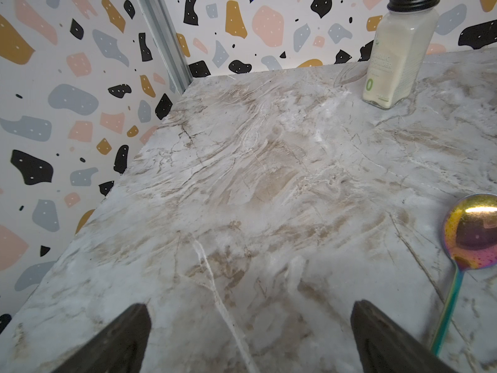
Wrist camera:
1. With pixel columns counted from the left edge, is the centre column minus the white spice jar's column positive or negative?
negative
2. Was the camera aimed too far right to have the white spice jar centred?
no
